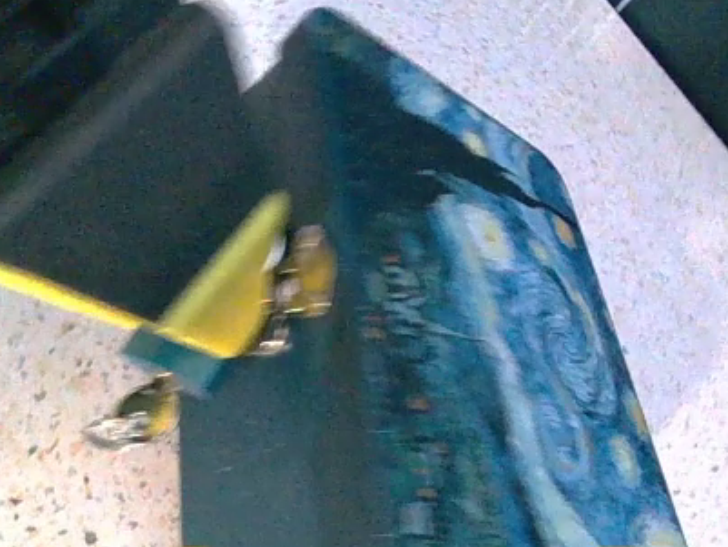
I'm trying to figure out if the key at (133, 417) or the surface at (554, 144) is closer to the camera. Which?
key at (133, 417)
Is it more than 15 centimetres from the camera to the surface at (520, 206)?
yep
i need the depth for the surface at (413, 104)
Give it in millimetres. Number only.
217
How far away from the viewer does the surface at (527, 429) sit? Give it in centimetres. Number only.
17.3
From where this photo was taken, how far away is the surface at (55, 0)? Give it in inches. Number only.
4.4
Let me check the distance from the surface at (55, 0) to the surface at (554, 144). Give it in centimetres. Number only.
35.2
